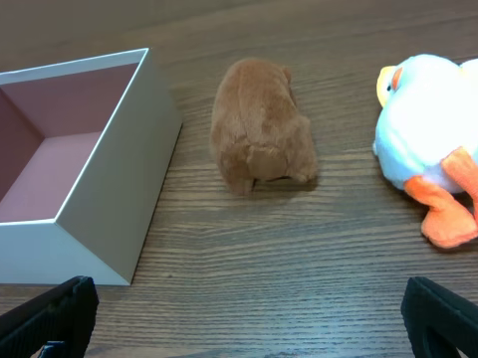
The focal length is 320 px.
<question>Can the hand, opened 4 cm, get around the brown plush seen at x=260, y=123?
A. No
B. Yes</question>
<answer>A. No</answer>
<question>From the camera, how far is the brown plush seen at x=260, y=123?
A. 23.1 cm
B. 8.9 cm
C. 5.5 cm
D. 14.4 cm</question>
<answer>A. 23.1 cm</answer>
<question>Next: overall length of the brown plush seen at x=260, y=123.
A. 10.1 cm
B. 21.2 cm</question>
<answer>A. 10.1 cm</answer>
<question>How far from the white duck plush seen at x=442, y=130 is the brown plush seen at x=260, y=123?
A. 25.5 cm
B. 11.9 cm
C. 54.6 cm</question>
<answer>B. 11.9 cm</answer>
